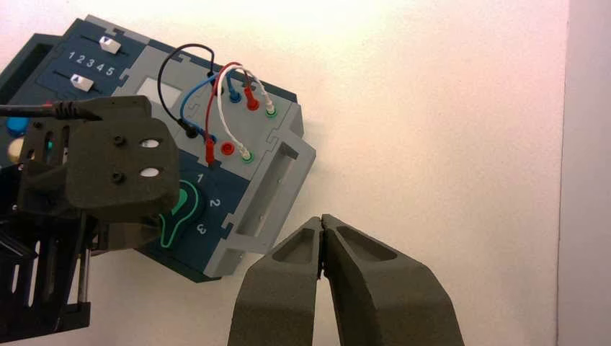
The camera is separated from point (114,110) by 15.8 cm.
Point (192,76) appears at a camera distance of 35.4 cm.
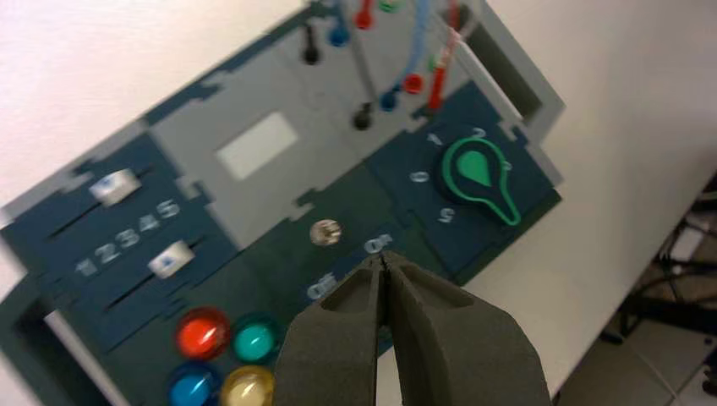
The camera is separated from point (86,281) by 22.2 cm.
Point (250,183) appears at a camera distance of 23.9 cm.
